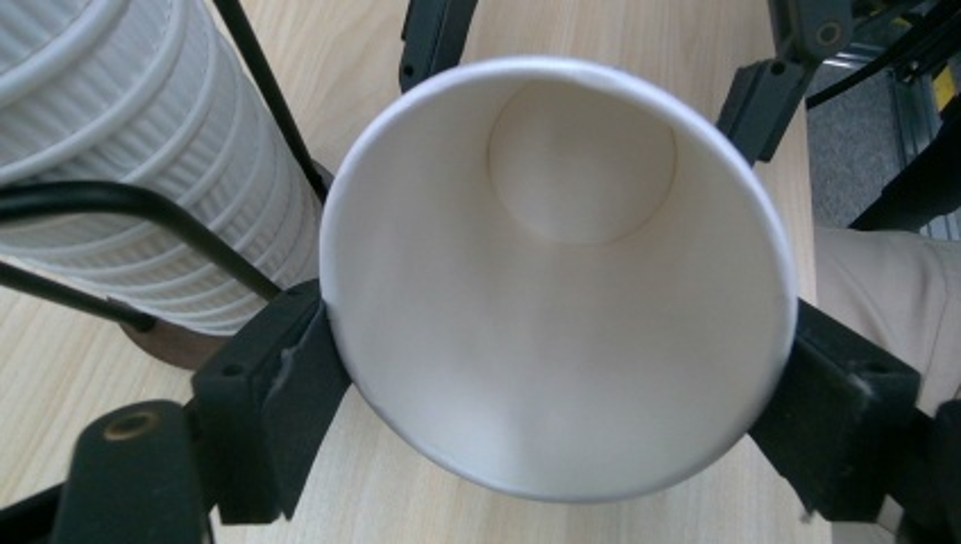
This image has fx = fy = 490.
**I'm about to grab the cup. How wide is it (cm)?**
7.1

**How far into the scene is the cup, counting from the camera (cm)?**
13.4

